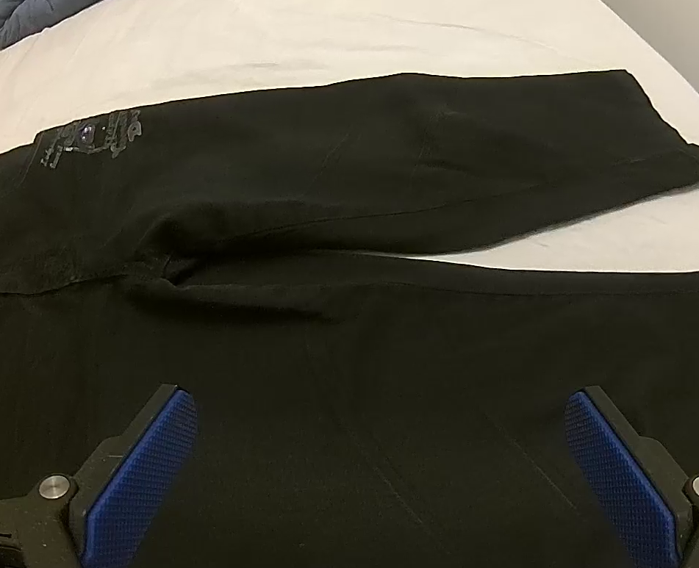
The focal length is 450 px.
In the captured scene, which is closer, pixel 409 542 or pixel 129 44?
pixel 409 542

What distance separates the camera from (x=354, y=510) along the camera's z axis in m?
0.22

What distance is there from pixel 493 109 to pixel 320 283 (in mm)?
255

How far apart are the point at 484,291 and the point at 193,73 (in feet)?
1.50

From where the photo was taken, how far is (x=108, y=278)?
0.31m

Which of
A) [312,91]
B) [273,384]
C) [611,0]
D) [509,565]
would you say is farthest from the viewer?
[611,0]

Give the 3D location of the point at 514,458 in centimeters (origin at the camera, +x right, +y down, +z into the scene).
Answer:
(9.2, 10.1, 23.3)

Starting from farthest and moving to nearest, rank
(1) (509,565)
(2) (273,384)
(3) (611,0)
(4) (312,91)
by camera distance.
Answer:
(3) (611,0), (4) (312,91), (2) (273,384), (1) (509,565)

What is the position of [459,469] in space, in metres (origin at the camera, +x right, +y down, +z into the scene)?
(0.059, 0.104, 0.233)

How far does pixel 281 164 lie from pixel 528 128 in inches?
9.13

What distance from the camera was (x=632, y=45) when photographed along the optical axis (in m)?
0.52

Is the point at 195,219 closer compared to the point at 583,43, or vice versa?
the point at 195,219

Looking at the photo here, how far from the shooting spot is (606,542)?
0.19 meters

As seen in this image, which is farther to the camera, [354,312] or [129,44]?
[129,44]

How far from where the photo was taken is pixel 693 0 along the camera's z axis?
3.798ft

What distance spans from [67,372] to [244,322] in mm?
139

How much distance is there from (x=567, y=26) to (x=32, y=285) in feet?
2.46

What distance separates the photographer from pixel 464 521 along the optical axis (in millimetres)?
215

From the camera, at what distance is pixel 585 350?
0.27m

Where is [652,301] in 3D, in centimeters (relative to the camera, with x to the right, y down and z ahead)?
(22.0, 1.5, 27.8)

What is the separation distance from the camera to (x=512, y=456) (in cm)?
23.4

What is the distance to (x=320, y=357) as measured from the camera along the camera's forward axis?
0.28 m

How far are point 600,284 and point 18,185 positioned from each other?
0.55 metres
